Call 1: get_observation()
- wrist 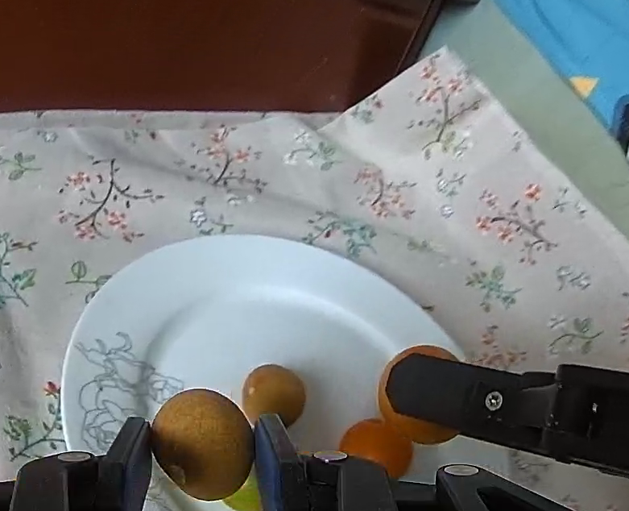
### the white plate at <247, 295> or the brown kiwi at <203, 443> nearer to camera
Going with the brown kiwi.

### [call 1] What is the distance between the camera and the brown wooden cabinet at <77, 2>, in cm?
Close to 27.8 centimetres.

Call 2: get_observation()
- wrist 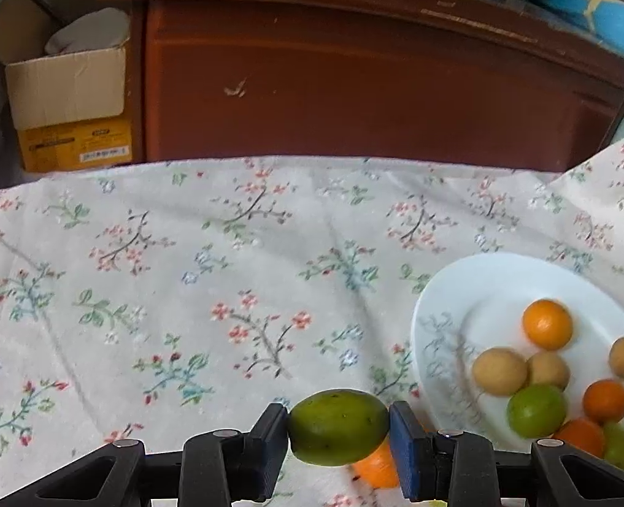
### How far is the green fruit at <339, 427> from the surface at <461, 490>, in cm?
approx 6.9 centimetres

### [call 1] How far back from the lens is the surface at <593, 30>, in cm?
I'd estimate 34.2 centimetres.

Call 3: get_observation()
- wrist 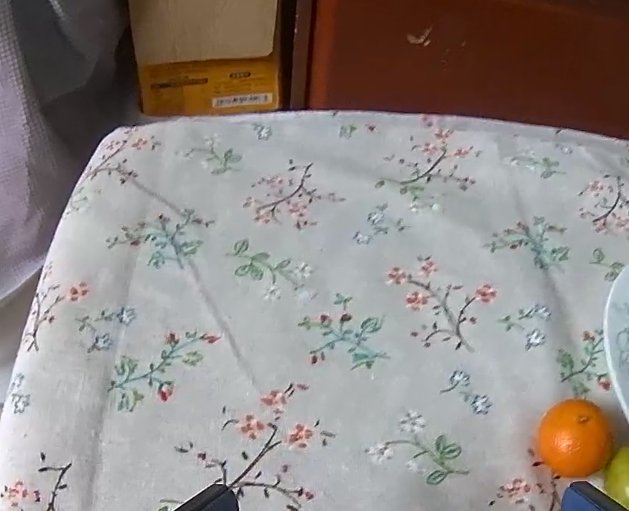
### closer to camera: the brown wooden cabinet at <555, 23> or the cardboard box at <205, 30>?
The brown wooden cabinet sits closer.

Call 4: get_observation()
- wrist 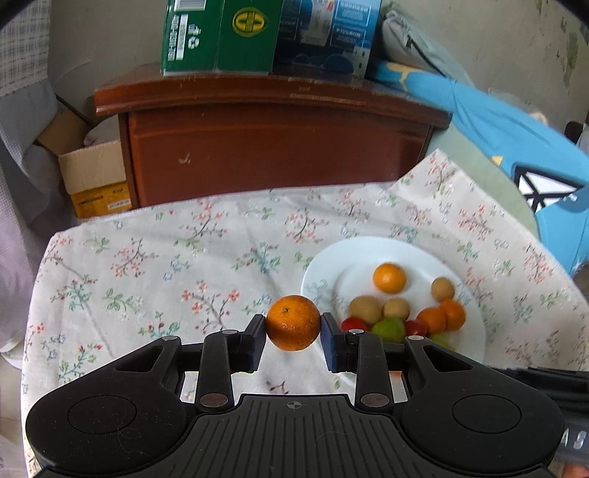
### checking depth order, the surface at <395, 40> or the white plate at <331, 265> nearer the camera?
That's the white plate at <331, 265>.

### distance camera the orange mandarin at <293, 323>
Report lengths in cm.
14.2 centimetres, roughly.

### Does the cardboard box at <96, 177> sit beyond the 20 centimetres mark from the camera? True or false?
true

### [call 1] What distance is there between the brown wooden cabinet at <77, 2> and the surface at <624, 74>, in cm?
Close to 32.1 centimetres.

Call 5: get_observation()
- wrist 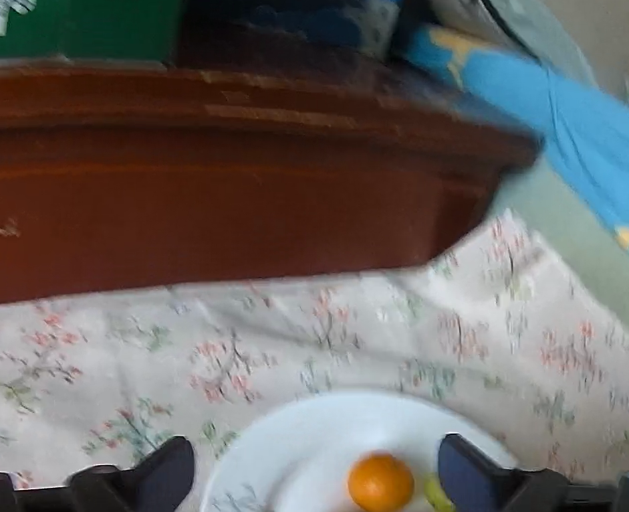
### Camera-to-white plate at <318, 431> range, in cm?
That's 27.3 centimetres.

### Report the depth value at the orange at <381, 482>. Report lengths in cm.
That's 23.2 centimetres.

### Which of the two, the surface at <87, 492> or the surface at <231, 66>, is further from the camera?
The surface at <231, 66> is farther.

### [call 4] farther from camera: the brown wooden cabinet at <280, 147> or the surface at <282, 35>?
Looks like the surface at <282, 35>.

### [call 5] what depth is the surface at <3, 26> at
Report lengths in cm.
Somewhere near 19.5 centimetres.

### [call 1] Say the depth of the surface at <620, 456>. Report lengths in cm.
I'd say 10.9 centimetres.

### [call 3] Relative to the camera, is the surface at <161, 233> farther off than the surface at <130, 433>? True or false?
true

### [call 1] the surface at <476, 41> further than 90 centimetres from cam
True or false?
false

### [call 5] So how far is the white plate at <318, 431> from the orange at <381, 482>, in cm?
5.4 centimetres

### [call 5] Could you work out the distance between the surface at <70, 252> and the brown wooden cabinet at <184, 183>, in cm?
Somewhere around 8.5 centimetres.

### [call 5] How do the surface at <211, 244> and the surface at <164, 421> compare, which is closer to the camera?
Closer: the surface at <164, 421>

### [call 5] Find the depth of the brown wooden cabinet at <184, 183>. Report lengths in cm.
It's about 29.9 centimetres away.

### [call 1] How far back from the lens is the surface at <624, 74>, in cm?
Maybe 32.9 centimetres.

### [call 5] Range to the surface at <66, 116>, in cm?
Close to 22.9 centimetres.

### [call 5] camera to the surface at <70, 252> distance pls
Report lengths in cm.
Somewhere near 29.0 centimetres.

